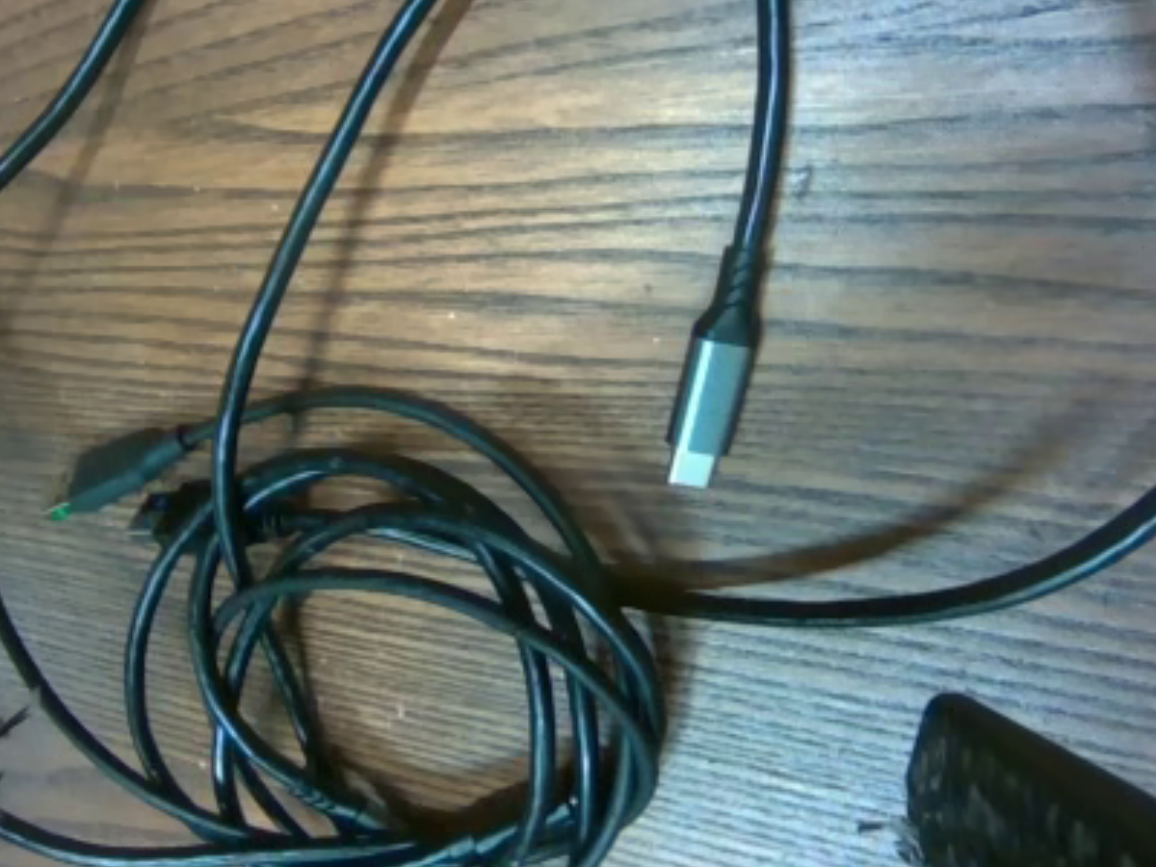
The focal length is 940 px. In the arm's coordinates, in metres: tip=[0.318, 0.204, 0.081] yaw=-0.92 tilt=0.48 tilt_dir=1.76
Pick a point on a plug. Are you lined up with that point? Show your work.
Plug: pixel (721, 351)
Going straight down, the gripper lands at: (666, 486)
Gap right in the picture ≈ 0.011 m
Gap up in the picture ≈ 0.027 m
Picture right, in the arm's axes = (cos(yaw), sin(yaw)) = (cos(-0.92), sin(-0.92)) = (0.606, -0.796)
Picture up, in the arm's axes = (-sin(yaw), cos(yaw)) = (0.796, 0.606)
Move = gap right · picture right + gap up · picture up = 0.011 · (0.606, -0.796) + 0.027 · (0.796, 0.606) = (0.028, 0.008) m
Target = tip + move = (0.318, 0.204) + (0.028, 0.008) = (0.346, 0.212) m
Length of the move = √(0.028² + 0.008²) = 0.029 m
Lined up (within 0.02 m)? 0.029 ≥ 0.02, so no
